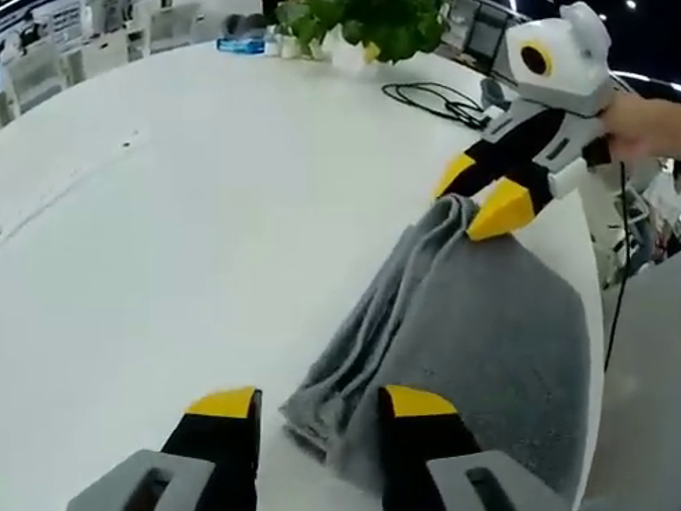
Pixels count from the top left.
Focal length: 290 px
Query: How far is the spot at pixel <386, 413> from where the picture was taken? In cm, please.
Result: The spot at pixel <386, 413> is at a depth of 8.9 centimetres.
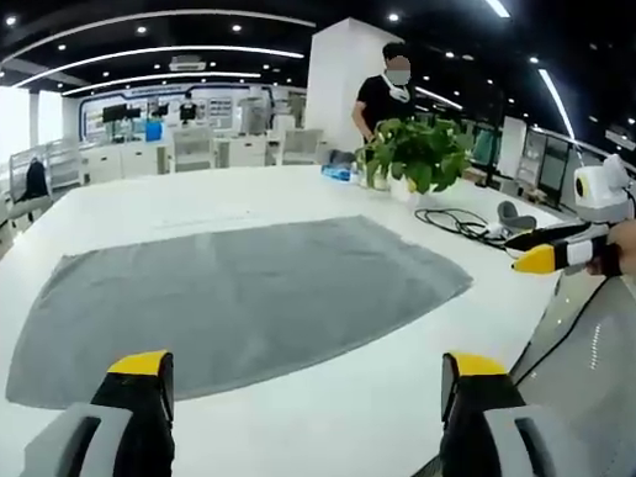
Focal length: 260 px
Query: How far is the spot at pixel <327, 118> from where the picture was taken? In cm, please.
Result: The spot at pixel <327, 118> is at a depth of 325.0 centimetres.
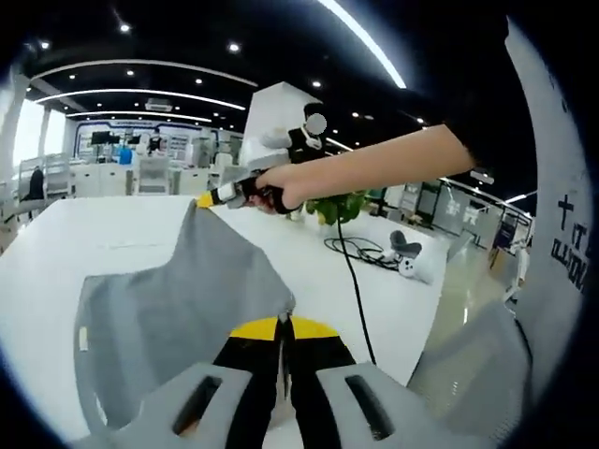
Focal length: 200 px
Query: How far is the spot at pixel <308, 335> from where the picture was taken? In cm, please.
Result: The spot at pixel <308, 335> is at a depth of 8.5 centimetres.
